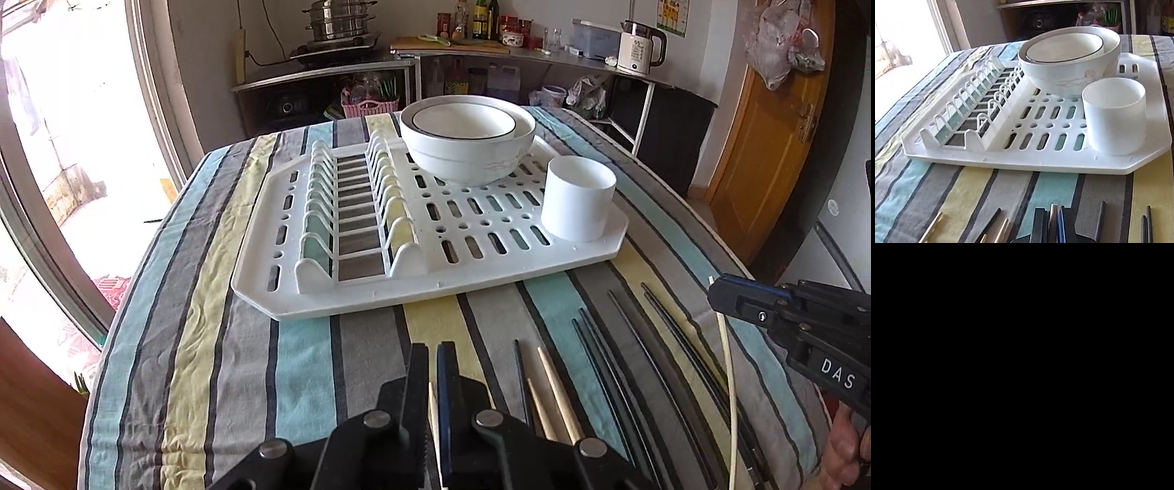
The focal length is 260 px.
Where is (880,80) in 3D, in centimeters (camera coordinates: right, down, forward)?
(-201.4, -62.2, 323.8)

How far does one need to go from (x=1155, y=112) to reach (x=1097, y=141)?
0.099 meters

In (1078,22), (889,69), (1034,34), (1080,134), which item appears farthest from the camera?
(889,69)

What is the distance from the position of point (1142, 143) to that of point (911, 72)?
10.495 ft

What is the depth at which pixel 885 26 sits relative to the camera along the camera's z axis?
282.1cm

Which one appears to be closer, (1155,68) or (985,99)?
(1155,68)

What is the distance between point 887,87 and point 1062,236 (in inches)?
132.19

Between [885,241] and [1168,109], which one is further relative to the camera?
[1168,109]

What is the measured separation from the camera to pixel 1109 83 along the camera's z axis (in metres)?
0.283

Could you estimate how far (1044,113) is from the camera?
1.221 feet

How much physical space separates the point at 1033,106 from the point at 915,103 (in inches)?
11.59

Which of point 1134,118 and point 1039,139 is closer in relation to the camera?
point 1134,118

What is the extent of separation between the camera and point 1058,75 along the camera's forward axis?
332 millimetres

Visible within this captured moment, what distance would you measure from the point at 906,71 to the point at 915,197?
323.7 centimetres

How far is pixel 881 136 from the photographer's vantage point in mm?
467

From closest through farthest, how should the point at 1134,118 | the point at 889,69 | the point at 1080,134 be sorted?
the point at 1134,118, the point at 1080,134, the point at 889,69

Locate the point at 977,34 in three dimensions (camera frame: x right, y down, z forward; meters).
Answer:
(-0.260, -0.471, 1.342)

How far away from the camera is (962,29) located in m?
1.279

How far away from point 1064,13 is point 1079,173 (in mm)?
1335

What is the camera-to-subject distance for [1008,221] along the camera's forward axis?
9.55 inches

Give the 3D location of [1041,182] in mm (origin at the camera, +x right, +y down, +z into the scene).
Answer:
(18, 65, 276)

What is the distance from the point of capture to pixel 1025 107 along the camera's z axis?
39.6 centimetres

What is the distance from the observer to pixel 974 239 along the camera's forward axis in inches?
9.33
